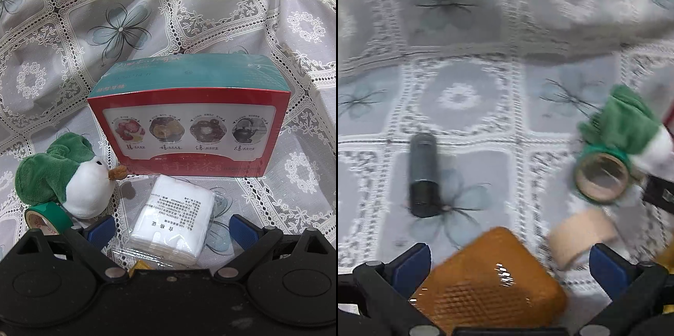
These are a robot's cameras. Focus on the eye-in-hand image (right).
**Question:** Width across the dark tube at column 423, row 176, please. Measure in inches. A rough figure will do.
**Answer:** 1

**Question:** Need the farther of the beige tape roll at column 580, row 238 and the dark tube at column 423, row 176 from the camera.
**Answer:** dark tube

